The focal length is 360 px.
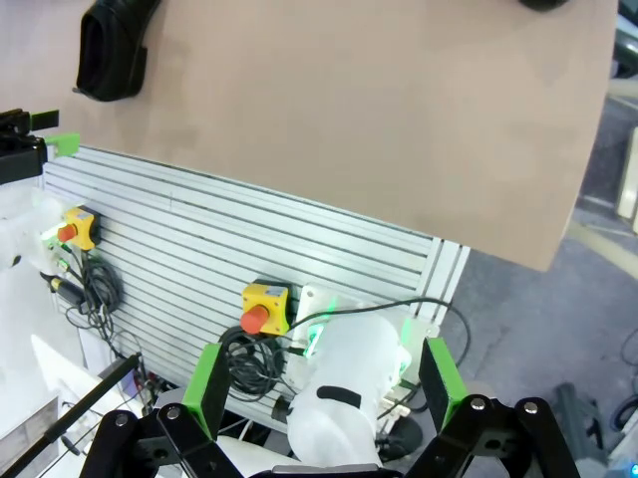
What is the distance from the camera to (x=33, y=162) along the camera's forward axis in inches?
9.69

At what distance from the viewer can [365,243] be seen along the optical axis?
56.9cm

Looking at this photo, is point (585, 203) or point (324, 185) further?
point (585, 203)

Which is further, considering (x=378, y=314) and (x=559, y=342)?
(x=559, y=342)

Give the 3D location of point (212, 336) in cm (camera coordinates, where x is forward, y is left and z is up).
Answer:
(74.6, 22.9, -19.2)

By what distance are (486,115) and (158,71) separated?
41.6cm

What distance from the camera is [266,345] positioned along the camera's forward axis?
68.2 centimetres

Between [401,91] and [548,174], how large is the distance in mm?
185

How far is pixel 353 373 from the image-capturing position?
47.5 cm

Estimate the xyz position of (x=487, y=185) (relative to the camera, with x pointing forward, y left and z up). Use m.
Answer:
(0.360, -0.182, 0.066)

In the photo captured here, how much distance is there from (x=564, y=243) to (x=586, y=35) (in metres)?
1.099

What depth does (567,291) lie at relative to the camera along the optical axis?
118.8cm

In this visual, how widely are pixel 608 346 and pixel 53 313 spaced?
2.230 m

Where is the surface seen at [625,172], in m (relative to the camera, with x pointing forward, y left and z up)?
(0.863, -1.005, 0.244)

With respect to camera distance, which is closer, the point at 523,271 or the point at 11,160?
the point at 11,160

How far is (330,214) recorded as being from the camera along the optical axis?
1.869ft

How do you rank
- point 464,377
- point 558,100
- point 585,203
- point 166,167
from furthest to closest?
point 464,377
point 585,203
point 166,167
point 558,100

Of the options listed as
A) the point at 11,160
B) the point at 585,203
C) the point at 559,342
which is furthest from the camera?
the point at 559,342

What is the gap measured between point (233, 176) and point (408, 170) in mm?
214

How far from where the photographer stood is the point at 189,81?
41.3 cm

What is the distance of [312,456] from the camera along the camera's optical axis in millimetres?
382

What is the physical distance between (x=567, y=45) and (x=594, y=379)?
1.649 metres

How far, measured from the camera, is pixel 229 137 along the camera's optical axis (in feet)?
1.399
